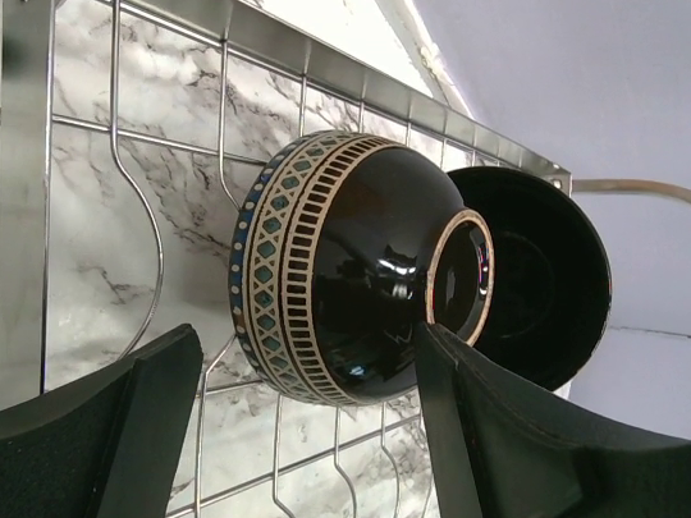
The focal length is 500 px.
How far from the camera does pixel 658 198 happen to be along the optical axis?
0.457m

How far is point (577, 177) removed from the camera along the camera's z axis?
18.44 inches

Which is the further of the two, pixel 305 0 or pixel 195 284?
pixel 305 0

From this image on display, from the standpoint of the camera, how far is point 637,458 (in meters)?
0.045

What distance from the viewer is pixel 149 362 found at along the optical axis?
10.5 centimetres

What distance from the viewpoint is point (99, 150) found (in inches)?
7.15

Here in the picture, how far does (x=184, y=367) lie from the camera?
0.431 feet

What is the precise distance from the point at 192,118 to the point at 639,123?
0.337 m

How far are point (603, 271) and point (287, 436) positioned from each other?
0.591ft

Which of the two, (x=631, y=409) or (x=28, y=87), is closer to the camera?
(x=28, y=87)

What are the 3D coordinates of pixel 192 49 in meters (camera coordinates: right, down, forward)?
(-0.064, -0.088, 0.209)

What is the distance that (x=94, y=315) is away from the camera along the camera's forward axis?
0.185 meters

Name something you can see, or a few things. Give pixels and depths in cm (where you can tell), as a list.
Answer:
- lower-tier wires (277,473)
- dark brown bowl (351,271): 15.7 cm

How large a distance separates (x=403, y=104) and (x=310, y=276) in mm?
189

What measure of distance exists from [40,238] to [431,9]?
0.301m

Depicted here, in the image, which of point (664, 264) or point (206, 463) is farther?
point (664, 264)

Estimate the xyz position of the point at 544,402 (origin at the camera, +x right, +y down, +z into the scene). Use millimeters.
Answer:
(33, 24, 83)

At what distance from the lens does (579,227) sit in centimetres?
23.5
